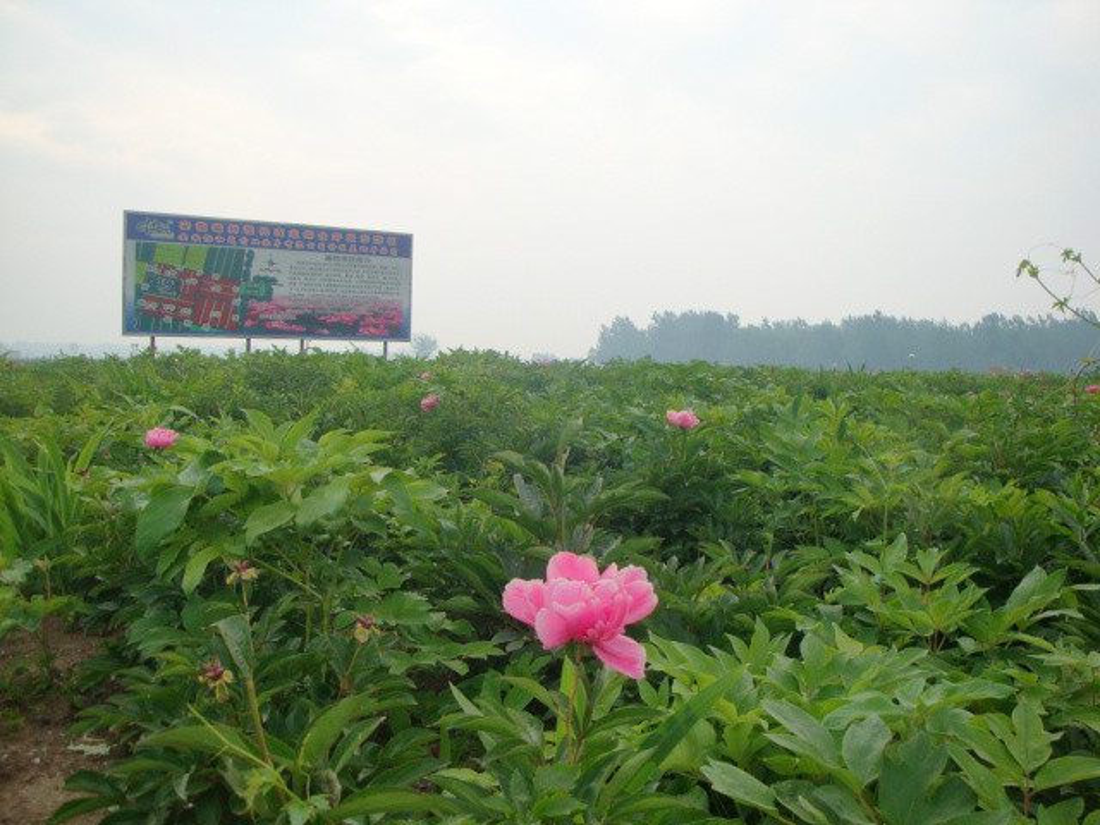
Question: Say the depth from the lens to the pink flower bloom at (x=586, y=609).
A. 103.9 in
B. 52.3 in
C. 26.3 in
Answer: C.

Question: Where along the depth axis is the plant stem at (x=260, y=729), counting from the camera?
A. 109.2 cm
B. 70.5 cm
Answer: B.

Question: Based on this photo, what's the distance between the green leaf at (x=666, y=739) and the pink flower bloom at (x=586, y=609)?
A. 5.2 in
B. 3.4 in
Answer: A.

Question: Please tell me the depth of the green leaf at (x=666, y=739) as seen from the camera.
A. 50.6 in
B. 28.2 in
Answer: B.

